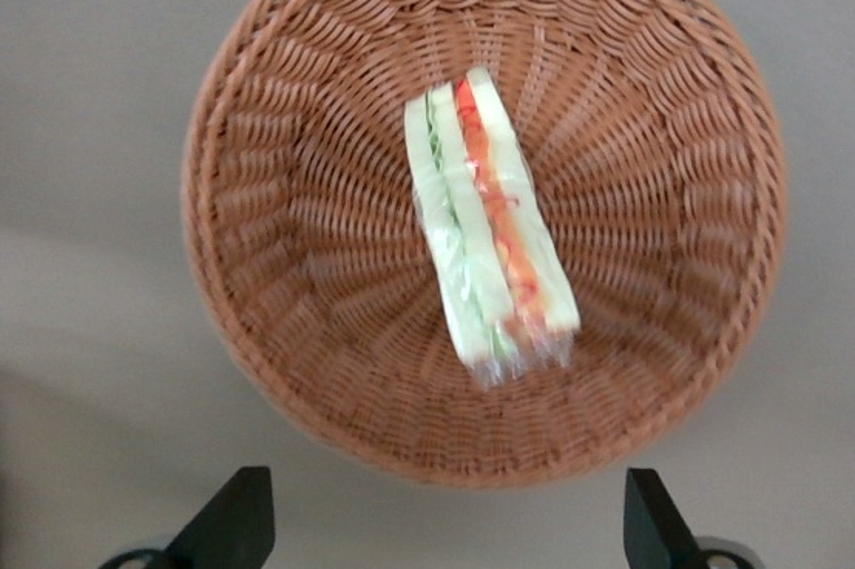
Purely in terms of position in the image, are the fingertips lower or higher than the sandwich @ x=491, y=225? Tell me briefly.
In the image, the fingertips appear lower than the sandwich @ x=491, y=225.
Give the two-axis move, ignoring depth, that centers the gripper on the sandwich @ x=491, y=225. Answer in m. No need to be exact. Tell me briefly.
Translate 0.01 m to the right and 0.06 m up.
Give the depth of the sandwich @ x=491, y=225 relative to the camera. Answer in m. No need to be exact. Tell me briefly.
About 0.25 m from the camera.
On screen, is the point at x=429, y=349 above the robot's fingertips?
Yes.
